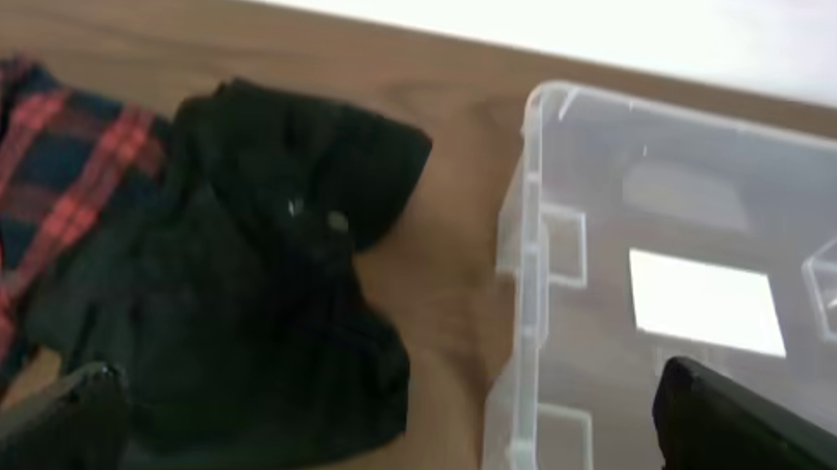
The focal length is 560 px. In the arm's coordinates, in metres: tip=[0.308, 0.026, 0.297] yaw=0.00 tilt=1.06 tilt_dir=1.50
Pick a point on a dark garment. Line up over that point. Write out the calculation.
Dark garment: pixel (206, 295)
Spot straight below the gripper: below the image
Offset right in the image ≈ -0.078 m
Offset up in the image ≈ 0.118 m
Image right, in the arm's axes = (cos(yaw), sin(yaw)) = (cos(0.00), sin(0.00)) = (1.000, 0.000)
Image up, in the arm's axes = (-sin(yaw), cos(yaw)) = (0.000, 1.000)
Move = offset right × image right + offset up × image up = -0.078 × (1.000, 0.000) + 0.118 × (0.000, 1.000) = (-0.078, 0.118) m
Target = tip + move = (0.308, 0.026) + (-0.078, 0.118) = (0.230, 0.144) m
Distance to move = √((-0.078)² + 0.118²) = 0.141 m
Lined up to begin with (within 0.02 m)? 0.141 ≥ 0.02, so no
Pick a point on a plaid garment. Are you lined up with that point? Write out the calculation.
Plaid garment: pixel (38, 156)
Spot straight below the gripper: below the image
Offset right in the image ≈ -0.228 m
Offset up in the image ≈ 0.233 m
Image right, in the arm's axes = (cos(yaw), sin(yaw)) = (cos(0.00), sin(0.00)) = (1.000, 0.000)
Image up, in the arm's axes = (-sin(yaw), cos(yaw)) = (0.000, 1.000)
Move = offset right × image right + offset up × image up = -0.228 × (1.000, 0.000) + 0.233 × (0.000, 1.000) = (-0.228, 0.233) m
Target = tip + move = (0.308, 0.026) + (-0.228, 0.233) = (0.080, 0.259) m
Distance to move = √((-0.228)² + 0.233²) = 0.326 m
Lined up (within 0.02 m)? 0.326 ≥ 0.02, so no
